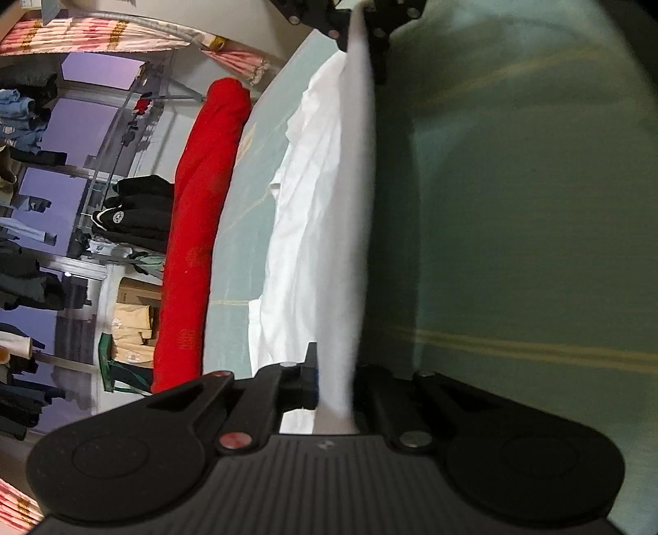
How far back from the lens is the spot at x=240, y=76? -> Approximately 1691 millimeters
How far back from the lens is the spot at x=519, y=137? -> Approximately 107 millimeters
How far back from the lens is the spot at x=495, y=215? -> Approximately 115 millimeters
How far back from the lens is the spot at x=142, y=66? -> Approximately 1470 millimeters
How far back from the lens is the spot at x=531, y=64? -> Approximately 99 millimeters
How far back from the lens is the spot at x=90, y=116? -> Approximately 1780 millimeters
